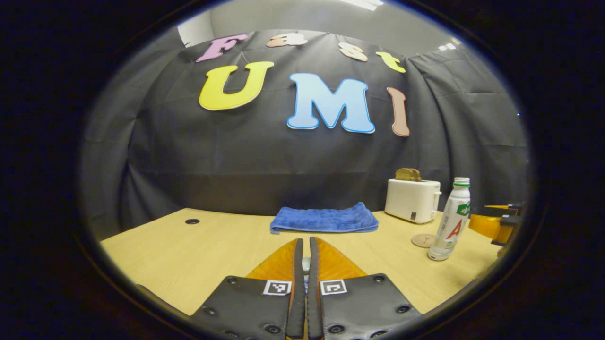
### Is the point at (x=384, y=167) nearer the camera than the point at (x=410, y=199), or is it the reverse?
A) the point at (x=410, y=199) B) the point at (x=384, y=167)
A

### Based on this photo, what's the distance between the point at (x=302, y=169) and the point at (x=176, y=194)?
A) 643mm B) 264mm C) 412mm
A

### Tell me how far into the scene the point at (x=248, y=179) sits, measured from the camera.
A) 275mm B) 568mm
B

### What is the depth value of the point at (x=399, y=130)?
A) 1143mm B) 630mm
B

### depth of the point at (x=176, y=194)
A) 546mm B) 368mm
A

